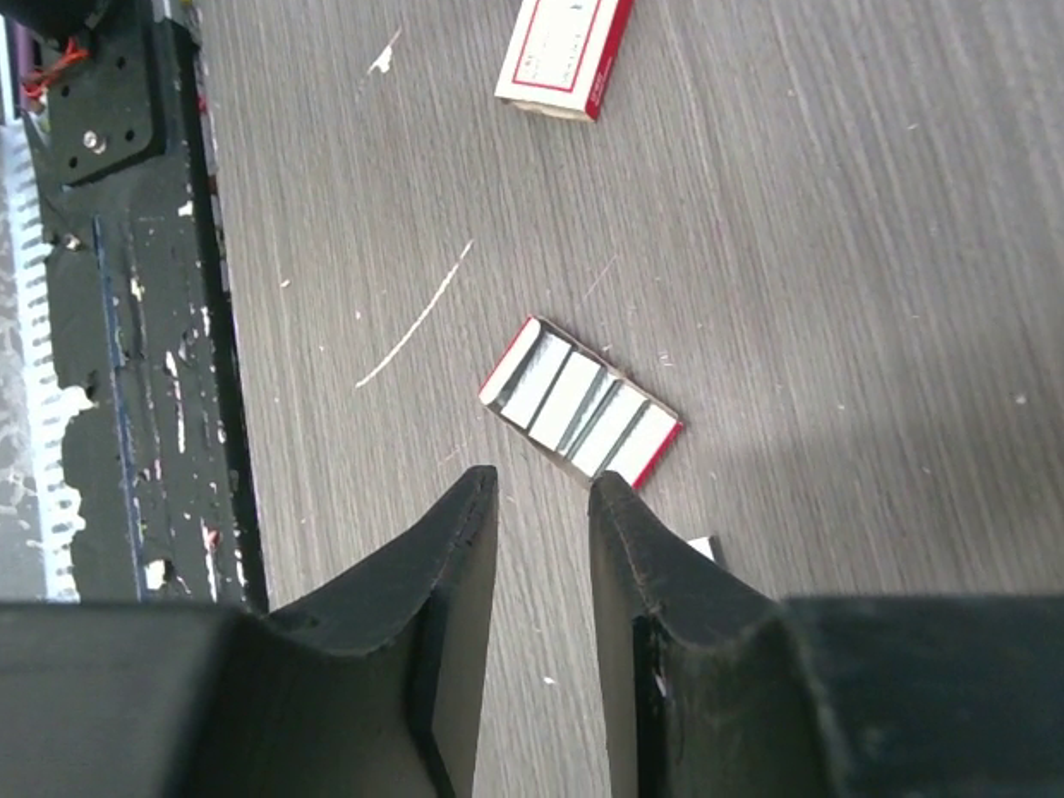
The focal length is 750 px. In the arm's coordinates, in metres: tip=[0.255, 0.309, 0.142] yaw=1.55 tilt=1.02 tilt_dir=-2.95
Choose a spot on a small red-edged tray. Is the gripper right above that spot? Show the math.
Small red-edged tray: at (586, 405)
Spot straight below the gripper: (658, 483)
Gap right in the picture ≈ -0.026 m
Gap up in the picture ≈ 0.028 m
Picture right, in the arm's axes = (cos(yaw), sin(yaw)) = (cos(1.55), sin(1.55)) = (0.021, 1.000)
Picture up, in the arm's axes = (-sin(yaw), cos(yaw)) = (-1.000, 0.021)
Move = gap right × picture right + gap up × picture up = -0.026 × (0.021, 1.000) + 0.028 × (-1.000, 0.021) = (-0.029, -0.025) m
Goal = tip + move = (0.255, 0.309) + (-0.029, -0.025) = (0.226, 0.284) m
Distance to move = √((-0.029)² + (-0.025)²) = 0.038 m
Lined up (within 0.02 m)? 0.038 ≥ 0.02, so no
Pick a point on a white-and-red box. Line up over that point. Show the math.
White-and-red box: at (567, 40)
Spot straight below the gripper: (658, 483)
Gap right in the picture ≈ -0.028 m
Gap up in the picture ≈ 0.166 m
Picture right, in the arm's axes = (cos(yaw), sin(yaw)) = (cos(1.55), sin(1.55)) = (0.021, 1.000)
Picture up, in the arm's axes = (-sin(yaw), cos(yaw)) = (-1.000, 0.021)
Move = gap right × picture right + gap up × picture up = -0.028 × (0.021, 1.000) + 0.166 × (-1.000, 0.021) = (-0.167, -0.025) m
Goal = tip + move = (0.255, 0.309) + (-0.167, -0.025) = (0.088, 0.284) m
Distance to move = √((-0.167)² + (-0.025)²) = 0.169 m
Lined up before moving (within 0.02 m)? 0.169 ≥ 0.02, so no
